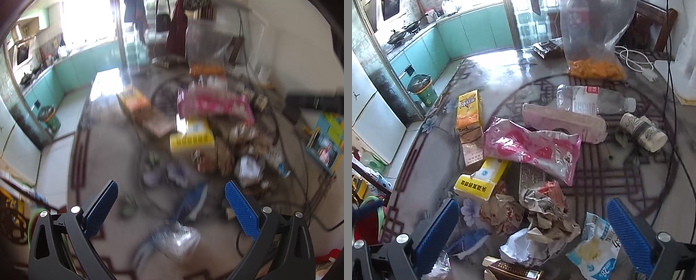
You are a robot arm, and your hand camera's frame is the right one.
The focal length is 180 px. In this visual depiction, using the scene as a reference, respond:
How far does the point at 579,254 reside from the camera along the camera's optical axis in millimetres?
197

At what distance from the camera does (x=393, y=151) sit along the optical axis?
5.112 feet

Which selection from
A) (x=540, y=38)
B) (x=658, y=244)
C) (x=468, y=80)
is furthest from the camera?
(x=540, y=38)

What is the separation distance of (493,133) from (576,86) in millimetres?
195

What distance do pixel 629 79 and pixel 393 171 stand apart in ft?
6.383

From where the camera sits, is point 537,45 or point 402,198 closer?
point 402,198

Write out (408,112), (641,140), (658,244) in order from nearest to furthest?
(658,244), (641,140), (408,112)

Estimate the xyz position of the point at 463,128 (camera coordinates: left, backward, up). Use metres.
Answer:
(0.134, -0.387, 0.027)

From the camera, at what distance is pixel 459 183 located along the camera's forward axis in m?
0.276

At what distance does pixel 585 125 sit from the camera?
31.4 cm

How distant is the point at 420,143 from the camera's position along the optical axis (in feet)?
1.437

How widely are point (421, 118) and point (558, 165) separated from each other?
6.527ft

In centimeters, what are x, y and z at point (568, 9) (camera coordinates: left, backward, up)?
(-12.0, -40.3, 37.0)

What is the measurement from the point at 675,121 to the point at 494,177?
1.391 ft

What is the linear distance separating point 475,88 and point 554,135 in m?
0.381

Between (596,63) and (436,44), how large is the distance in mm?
2643

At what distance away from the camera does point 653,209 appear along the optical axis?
0.753 ft

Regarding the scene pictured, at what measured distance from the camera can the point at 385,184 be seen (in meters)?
0.699

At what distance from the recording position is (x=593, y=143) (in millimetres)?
327

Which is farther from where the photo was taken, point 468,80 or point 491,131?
point 468,80

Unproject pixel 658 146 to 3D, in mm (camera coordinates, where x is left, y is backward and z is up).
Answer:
(-251, -271, -9)

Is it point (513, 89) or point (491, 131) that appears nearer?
point (491, 131)

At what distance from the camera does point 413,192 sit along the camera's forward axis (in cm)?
34.6
